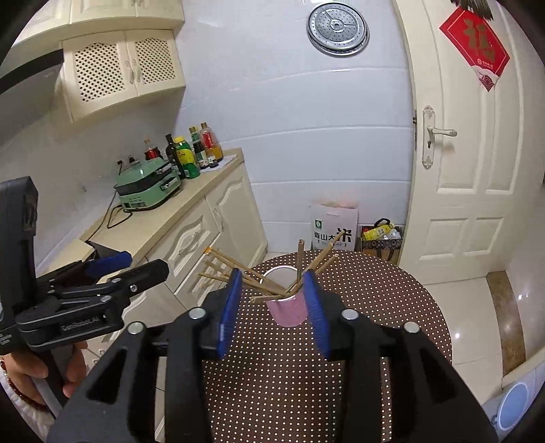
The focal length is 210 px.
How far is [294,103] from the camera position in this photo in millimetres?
901

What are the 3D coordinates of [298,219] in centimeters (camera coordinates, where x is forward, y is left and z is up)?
(131.6, -16.2, 1.7)

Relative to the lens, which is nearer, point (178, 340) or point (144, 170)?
point (178, 340)

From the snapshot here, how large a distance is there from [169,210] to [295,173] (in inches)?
27.07

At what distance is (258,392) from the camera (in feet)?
0.922

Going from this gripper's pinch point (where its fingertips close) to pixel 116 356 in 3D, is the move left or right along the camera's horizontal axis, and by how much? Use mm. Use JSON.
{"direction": "left", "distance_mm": 63}

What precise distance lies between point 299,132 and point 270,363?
98.5 cm

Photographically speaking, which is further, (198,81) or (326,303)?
(198,81)

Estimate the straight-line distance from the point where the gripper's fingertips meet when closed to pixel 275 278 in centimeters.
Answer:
26.6

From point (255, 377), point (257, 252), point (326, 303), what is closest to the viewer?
point (326, 303)

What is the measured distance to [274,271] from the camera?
15.14 inches

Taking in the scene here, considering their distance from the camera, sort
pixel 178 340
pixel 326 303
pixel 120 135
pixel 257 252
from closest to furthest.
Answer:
pixel 178 340 < pixel 326 303 < pixel 120 135 < pixel 257 252

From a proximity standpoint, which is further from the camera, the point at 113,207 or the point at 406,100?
the point at 113,207

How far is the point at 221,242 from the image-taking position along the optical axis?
103.1 centimetres

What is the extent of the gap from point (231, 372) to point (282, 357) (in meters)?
0.103

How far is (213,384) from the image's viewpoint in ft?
0.983

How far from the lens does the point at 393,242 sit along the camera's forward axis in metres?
1.015

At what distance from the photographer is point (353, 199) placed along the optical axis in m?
1.104

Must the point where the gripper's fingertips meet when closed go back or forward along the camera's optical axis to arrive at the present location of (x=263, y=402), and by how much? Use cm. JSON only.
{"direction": "forward", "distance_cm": 13.2}

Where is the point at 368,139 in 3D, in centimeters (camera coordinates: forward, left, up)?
(88.6, -46.3, 39.9)

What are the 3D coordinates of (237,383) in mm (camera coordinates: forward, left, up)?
(298, 63, -296)

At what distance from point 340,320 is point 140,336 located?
0.087 meters

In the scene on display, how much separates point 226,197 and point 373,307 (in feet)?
2.864

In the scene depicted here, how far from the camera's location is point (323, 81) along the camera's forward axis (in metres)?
0.791

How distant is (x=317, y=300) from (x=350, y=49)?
1024mm

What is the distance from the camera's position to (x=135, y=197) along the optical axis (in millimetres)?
789

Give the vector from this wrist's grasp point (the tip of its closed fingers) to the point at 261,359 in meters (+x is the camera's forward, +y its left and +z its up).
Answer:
(0.207, 0.023, -0.223)
